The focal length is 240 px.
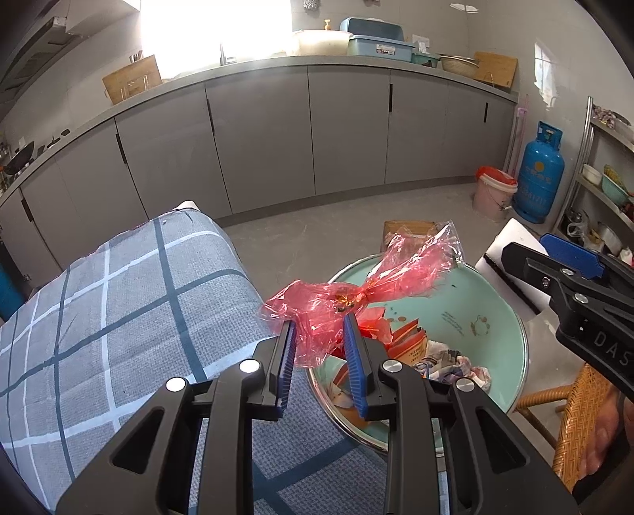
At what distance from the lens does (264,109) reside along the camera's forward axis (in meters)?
0.85

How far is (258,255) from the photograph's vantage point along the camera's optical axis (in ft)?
3.38

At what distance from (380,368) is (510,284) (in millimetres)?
108

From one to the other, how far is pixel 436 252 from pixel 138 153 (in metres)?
1.14

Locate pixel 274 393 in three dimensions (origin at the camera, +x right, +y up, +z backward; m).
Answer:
(-0.013, -0.041, -0.066)

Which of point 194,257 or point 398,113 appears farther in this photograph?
point 398,113

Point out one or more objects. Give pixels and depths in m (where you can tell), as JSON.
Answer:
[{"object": "crumpled red plastic wrapper", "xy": [356, 292], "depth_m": 0.128}, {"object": "wicker chair", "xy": [574, 415]}, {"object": "foam block", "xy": [515, 235], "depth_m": 0.123}, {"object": "grey plaid-covered table", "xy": [99, 300]}, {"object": "mint-green basin", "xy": [488, 308], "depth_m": 0.225}]

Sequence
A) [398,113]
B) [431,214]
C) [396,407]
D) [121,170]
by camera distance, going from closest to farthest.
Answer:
[396,407] → [121,170] → [398,113] → [431,214]

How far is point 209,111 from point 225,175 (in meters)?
0.30

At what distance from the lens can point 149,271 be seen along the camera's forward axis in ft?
0.85

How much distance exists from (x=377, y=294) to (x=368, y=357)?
0.05m

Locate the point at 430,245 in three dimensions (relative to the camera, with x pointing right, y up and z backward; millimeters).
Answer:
(66, 8, -131)

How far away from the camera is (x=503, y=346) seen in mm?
191

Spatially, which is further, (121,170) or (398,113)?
(398,113)

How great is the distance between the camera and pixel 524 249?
0.10 metres

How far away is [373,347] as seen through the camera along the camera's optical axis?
0.285 ft

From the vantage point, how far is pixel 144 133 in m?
0.72

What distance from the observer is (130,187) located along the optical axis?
835mm
